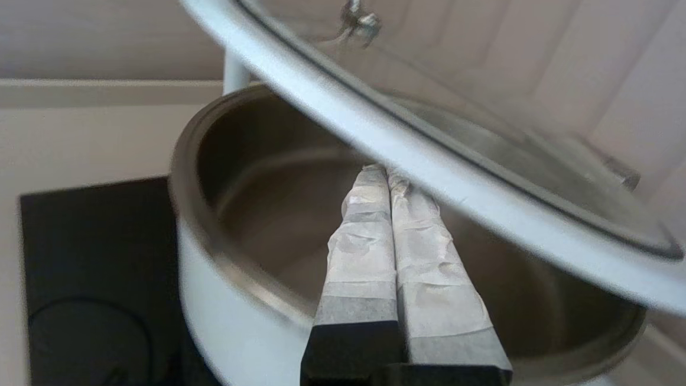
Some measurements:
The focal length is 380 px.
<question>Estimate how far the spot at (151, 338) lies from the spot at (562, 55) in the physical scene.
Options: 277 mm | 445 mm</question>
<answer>445 mm</answer>
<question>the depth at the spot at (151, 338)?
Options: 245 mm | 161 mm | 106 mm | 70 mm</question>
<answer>245 mm</answer>
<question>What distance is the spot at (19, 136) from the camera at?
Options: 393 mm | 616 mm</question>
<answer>393 mm</answer>
